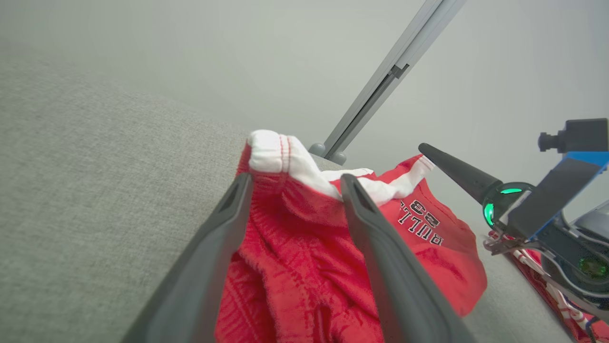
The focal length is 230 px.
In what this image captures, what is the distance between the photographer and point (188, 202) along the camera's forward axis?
0.16 metres

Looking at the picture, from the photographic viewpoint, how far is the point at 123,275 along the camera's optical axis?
0.11 metres

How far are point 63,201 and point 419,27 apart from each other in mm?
585

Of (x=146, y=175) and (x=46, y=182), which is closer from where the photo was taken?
(x=46, y=182)

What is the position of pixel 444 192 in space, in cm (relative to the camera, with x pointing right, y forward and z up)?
(44.9, 73.7, -8.9)

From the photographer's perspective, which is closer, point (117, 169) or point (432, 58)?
point (117, 169)

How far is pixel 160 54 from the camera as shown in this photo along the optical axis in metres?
0.47

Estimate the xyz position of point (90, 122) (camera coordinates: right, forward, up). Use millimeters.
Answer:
(-162, 171, 32)

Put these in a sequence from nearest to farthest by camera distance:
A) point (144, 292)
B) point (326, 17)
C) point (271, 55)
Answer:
point (144, 292) < point (326, 17) < point (271, 55)

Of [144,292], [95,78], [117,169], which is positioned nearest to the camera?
[144,292]

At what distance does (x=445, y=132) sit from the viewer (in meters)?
0.62

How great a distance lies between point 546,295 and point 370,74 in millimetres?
486

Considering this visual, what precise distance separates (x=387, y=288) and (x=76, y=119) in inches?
9.04

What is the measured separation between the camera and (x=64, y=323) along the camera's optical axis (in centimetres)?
8.9

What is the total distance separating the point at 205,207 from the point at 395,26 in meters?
0.50

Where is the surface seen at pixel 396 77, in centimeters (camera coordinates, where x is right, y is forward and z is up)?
(21.0, 52.8, 19.8)

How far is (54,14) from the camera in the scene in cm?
40.6

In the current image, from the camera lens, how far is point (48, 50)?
17.41 inches

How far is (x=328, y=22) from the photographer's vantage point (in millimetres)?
449

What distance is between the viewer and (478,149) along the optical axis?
0.67m

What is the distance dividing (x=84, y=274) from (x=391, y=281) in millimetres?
135

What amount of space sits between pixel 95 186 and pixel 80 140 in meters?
0.05

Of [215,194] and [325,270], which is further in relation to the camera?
[215,194]
